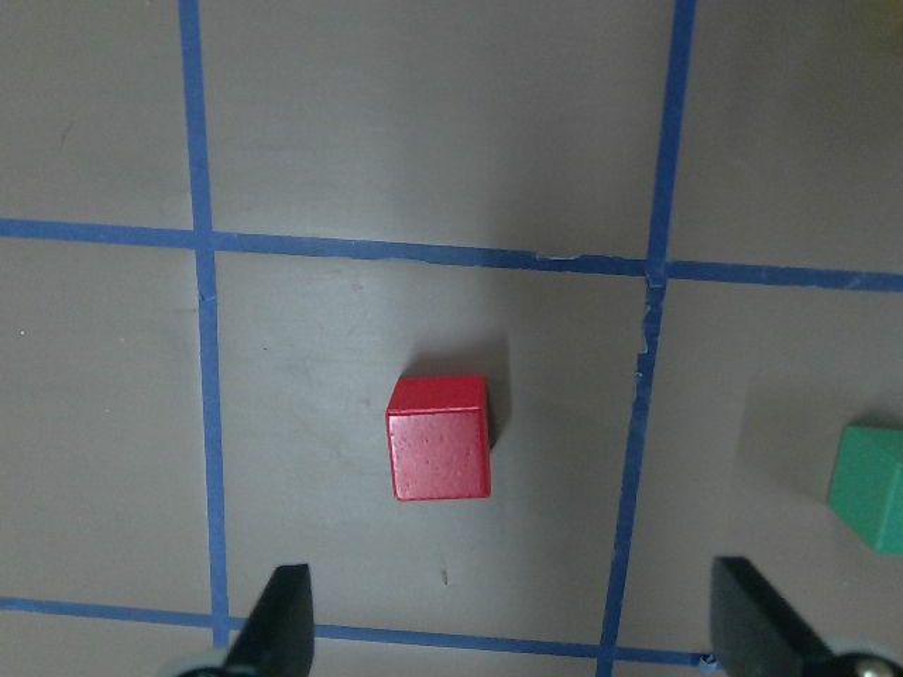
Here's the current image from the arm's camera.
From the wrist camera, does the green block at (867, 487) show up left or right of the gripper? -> right
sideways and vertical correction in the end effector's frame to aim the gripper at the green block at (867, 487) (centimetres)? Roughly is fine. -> right by 20 / down by 4
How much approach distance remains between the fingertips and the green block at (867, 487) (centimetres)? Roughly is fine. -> 17
